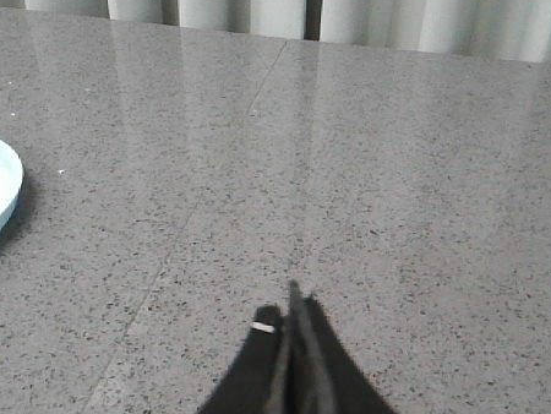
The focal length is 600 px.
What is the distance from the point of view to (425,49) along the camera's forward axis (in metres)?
0.695

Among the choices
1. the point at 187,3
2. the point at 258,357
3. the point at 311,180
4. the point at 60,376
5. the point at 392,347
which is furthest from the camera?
the point at 187,3

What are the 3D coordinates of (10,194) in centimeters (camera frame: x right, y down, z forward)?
(-17.3, -0.9, 39.7)

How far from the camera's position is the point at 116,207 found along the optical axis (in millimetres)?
414

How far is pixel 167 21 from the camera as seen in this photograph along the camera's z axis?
0.760m

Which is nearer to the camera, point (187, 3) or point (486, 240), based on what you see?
point (486, 240)

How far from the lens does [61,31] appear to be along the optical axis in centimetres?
69.8

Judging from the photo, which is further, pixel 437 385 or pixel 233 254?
pixel 233 254

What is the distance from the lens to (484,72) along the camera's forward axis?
0.644 meters

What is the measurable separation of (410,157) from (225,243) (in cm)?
18.5

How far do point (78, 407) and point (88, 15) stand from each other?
61.4 cm

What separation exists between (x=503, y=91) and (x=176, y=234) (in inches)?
15.24

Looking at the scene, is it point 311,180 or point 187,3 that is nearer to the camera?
point 311,180

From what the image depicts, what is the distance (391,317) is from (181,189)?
0.180 meters

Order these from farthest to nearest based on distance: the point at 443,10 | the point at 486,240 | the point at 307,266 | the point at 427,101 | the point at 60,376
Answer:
1. the point at 443,10
2. the point at 427,101
3. the point at 486,240
4. the point at 307,266
5. the point at 60,376

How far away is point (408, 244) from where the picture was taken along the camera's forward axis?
39.2cm

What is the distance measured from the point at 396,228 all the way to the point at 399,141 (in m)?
0.126

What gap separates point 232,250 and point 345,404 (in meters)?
0.302

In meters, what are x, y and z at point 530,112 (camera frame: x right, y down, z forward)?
(0.240, -0.089, 0.565)

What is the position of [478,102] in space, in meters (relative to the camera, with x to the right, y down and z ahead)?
(0.196, -0.101, 0.580)

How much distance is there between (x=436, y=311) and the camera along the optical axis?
1.122 feet

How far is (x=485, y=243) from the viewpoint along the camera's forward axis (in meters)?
0.396

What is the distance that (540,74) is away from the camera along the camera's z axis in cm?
64.7
